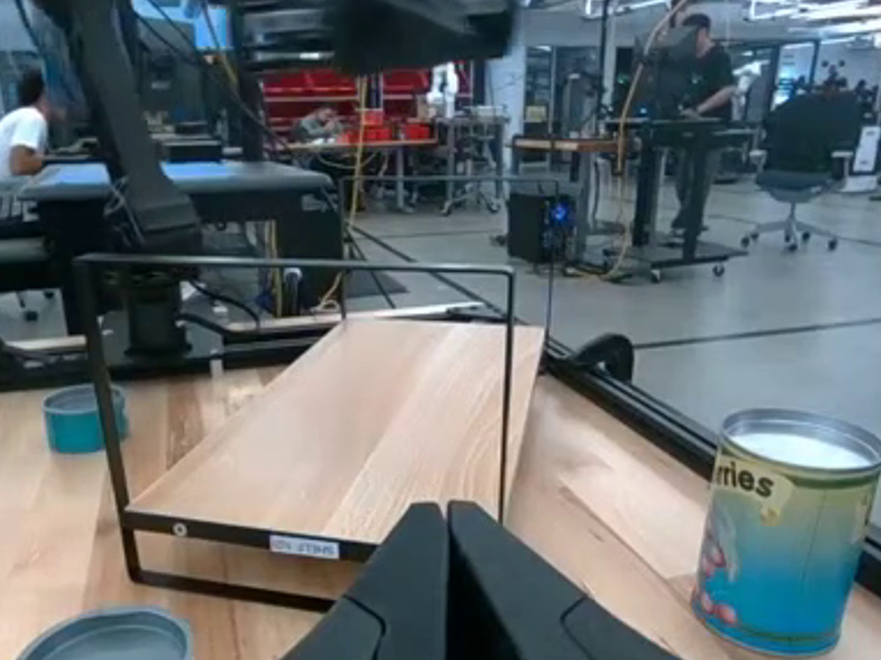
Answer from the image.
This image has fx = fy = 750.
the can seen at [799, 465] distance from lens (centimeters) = 32
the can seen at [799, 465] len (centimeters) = 12
